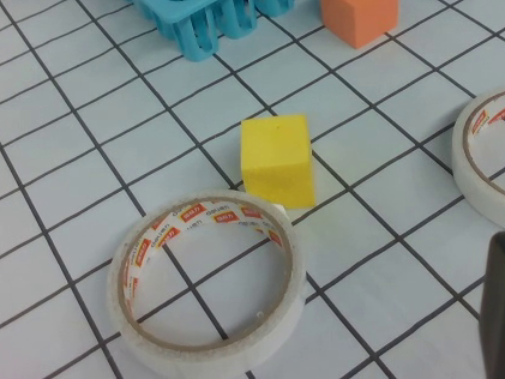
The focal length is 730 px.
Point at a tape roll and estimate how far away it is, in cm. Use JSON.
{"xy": [230, 358], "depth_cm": 30.6}
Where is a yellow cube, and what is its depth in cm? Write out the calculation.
Pixel: (276, 151)
Edges: (272, 116), (280, 202)
Apparent size = sqrt((280 - 272)^2 + (202 - 116)^2) = 86 px
Actual size: about 4.4 cm
Depth = focal length * actual size / apparent size = 730 * 4.4 / 86 = 37.3 cm
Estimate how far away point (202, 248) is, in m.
0.366
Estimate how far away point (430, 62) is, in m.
0.444
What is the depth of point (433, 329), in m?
0.319
